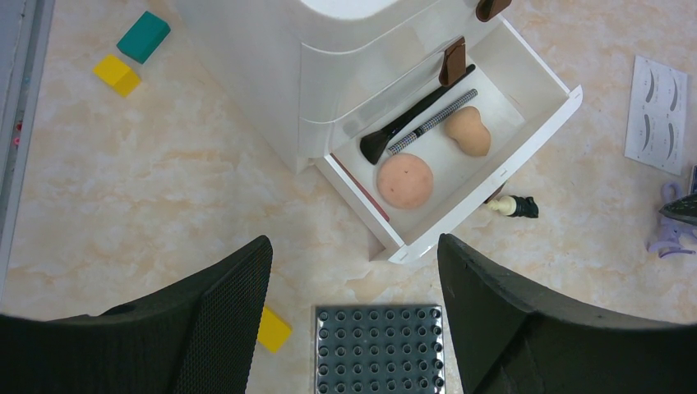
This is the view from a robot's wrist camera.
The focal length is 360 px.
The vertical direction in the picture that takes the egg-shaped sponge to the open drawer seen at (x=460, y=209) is down.
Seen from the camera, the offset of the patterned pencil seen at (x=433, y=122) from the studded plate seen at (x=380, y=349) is 6 centimeters to the right, 23 centimeters up and 5 centimeters forward.
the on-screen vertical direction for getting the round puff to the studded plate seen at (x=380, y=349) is down
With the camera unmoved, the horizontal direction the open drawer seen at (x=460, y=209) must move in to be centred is left.
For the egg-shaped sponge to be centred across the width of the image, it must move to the left.
